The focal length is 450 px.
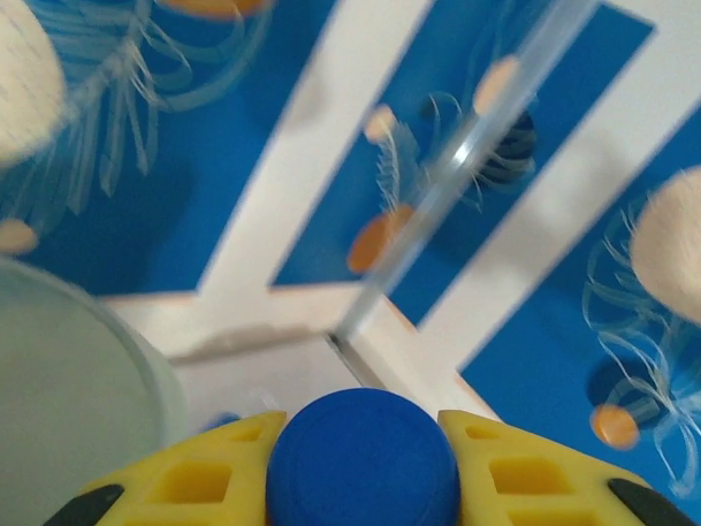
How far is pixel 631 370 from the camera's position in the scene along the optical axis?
2.165 feet

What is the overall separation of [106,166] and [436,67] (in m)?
0.442

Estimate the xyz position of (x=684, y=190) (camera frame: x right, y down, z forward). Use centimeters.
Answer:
(46.6, -10.1, 61.9)

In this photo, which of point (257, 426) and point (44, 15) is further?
point (44, 15)

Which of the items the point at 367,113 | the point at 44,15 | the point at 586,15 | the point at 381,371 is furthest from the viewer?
the point at 381,371

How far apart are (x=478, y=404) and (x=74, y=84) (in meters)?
0.750

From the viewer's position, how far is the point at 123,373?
298 millimetres

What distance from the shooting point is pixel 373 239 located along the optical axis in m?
0.838

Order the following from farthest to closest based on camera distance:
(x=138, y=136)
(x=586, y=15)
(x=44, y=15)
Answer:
(x=586, y=15) → (x=138, y=136) → (x=44, y=15)

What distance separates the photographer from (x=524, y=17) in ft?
2.222

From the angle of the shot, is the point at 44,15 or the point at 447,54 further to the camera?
the point at 447,54

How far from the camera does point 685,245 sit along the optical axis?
61.9 cm

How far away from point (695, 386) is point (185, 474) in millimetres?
752

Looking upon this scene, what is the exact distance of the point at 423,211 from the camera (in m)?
0.855

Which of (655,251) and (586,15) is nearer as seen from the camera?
(655,251)

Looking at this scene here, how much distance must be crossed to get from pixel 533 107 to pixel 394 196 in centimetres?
27.2

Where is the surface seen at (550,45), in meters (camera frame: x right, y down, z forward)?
(0.325, -0.353, 0.725)

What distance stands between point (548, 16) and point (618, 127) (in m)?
0.206

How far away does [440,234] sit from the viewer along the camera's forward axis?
2.812ft

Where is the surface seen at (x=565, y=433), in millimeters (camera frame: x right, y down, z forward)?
(346, 274, 716)

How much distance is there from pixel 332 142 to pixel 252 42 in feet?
0.599

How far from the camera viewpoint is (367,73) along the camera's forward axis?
55.7 cm

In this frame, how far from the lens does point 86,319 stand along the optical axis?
1.021 feet
